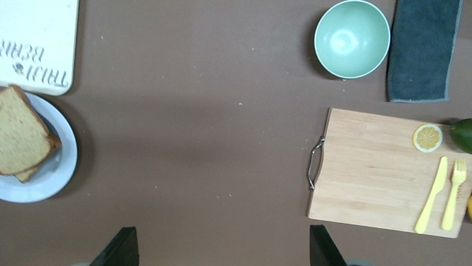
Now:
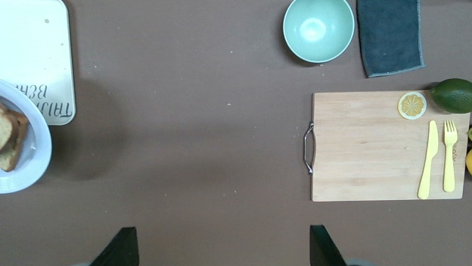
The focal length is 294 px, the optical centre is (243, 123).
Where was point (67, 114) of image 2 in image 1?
[62, 84]
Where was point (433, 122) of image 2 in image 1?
[444, 158]
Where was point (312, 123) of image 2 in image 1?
[323, 138]
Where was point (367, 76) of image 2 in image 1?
[388, 100]
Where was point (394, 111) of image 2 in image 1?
[408, 140]
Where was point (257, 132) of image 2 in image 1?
[265, 138]
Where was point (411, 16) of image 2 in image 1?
[445, 46]
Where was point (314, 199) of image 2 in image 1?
[310, 216]
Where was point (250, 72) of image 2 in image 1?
[269, 74]
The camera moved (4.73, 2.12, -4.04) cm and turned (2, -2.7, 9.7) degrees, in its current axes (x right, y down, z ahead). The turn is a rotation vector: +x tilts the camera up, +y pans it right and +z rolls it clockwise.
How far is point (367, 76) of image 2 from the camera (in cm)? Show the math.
Same point in image 1: (388, 100)
Lens distortion: small
Without the rotation = (388, 100) rotated by (-2, 2.7, -9.7) degrees = (400, 84)
Shift in x = 400 − 367 = 33 px
Pixels from centre = 400 − 243 = 157 px
Depth = (focal length × move right − pixels from centre × move ahead) ÷ shift = (294 × 4.73 − 157 × (-4.04)) ÷ 33 = (1390.62 − (-634.28)) ÷ 33 = 2024.9 ÷ 33 = 61.4 cm
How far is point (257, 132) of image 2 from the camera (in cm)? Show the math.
Same point in image 1: (265, 138)
Lens distortion: small
Without the rotation = (265, 138) rotated by (-2, 2.7, -9.7) degrees = (282, 143)
Shift in x = 282 − 257 = 25 px
Pixels from centre = 282 − 243 = 39 px
Depth = (focal length × move right − pixels from centre × move ahead) ÷ shift = (294 × 4.73 − 39 × (-4.04)) ÷ 25 = (1390.62 − (-157.56)) ÷ 25 = 1548.18 ÷ 25 = 61.9 cm
